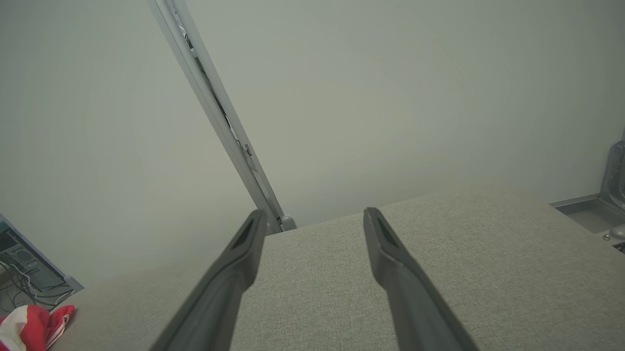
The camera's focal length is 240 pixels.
What's the distance from my viewpoint to the spot at <422, 126>?
Answer:
632 millimetres
Depth to the spot at <222, 304>, please.
Answer:
67 millimetres
What's the z-distance of the spot at <413, 142> from the camera?
Answer:
656 millimetres
Estimate how far from the lens the spot at <413, 194> is.
Answer:
732 millimetres
